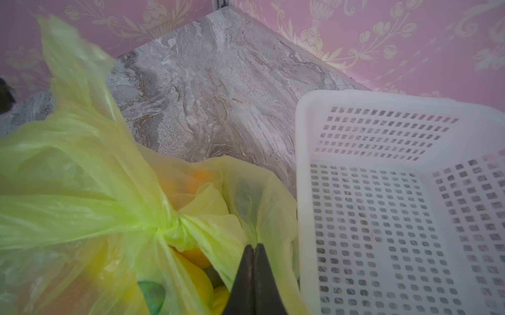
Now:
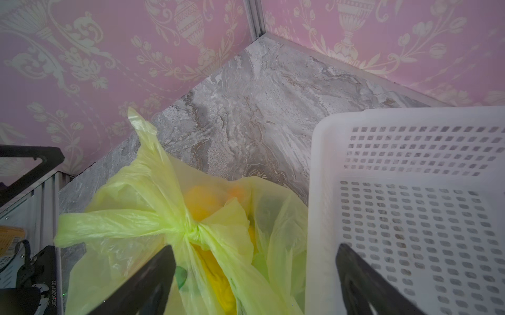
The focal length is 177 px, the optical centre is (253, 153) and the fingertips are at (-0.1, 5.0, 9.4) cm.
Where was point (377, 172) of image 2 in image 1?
[343, 155]
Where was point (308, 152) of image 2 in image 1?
[279, 134]
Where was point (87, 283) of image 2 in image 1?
out of view
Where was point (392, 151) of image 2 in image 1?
[360, 135]
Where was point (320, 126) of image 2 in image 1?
[303, 102]
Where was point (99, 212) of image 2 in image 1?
out of view
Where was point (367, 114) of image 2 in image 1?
[347, 94]
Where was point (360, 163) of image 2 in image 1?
[330, 146]
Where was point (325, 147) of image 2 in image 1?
[306, 124]
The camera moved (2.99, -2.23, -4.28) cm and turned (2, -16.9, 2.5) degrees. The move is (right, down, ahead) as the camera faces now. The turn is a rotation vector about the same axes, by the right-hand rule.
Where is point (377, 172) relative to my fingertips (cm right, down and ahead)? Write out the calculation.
Same point in image 1: (343, 155)
Lens distortion: small
Corrected for the turn = (343, 155) rotated by (-2, 16.9, -2.5) degrees = (423, 156)
Disparity in x = 423 - 377 = 46 px
Pixels from centre = 423 - 253 = 170 px
Depth = (focal length · move right - pixels from centre · move ahead) / disparity = (177 · 2.99 - 170 · (-4.28)) / 46 = (529.23 - (-727.6)) / 46 = 1256.83 / 46 = 27.3 cm
Right of the camera ≈ 18.9 cm
Down from the camera ≈ 2.7 cm
From the fingertips = (right, down, depth) - fingertips = (18.9, 2.7, 27.3) - (-0.1, 5.0, 9.4) = (19.0, -2.3, 17.9) cm
Between the fingers? no
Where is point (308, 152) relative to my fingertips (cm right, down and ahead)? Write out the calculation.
Same point in image 1: (279, 134)
Lens distortion: small
Corrected for the turn = (279, 134) rotated by (-2, 16.9, -2.5) degrees = (335, 136)
Disparity in x = 335 - 308 = 27 px
Pixels from centre = 335 - 253 = 82 px
Depth = (focal length · move right - pixels from centre · move ahead) / disparity = (177 · 2.99 - 82 · (-4.28)) / 27 = (529.23 - (-350.96)) / 27 = 880.19 / 27 = 32.6 cm
Right of the camera = (x - centre x) · depth / focal length = (308 - 253) · 32.6 / 177 = 10.1 cm
Down from the camera = (y - centre y) · depth / focal length = (152 - 153) · 32.6 / 177 = -0.2 cm
From the fingertips = (right, down, depth) - fingertips = (10.1, -0.2, 32.6) - (-0.1, 5.0, 9.4) = (10.2, -5.2, 23.2) cm
Between the fingers? no
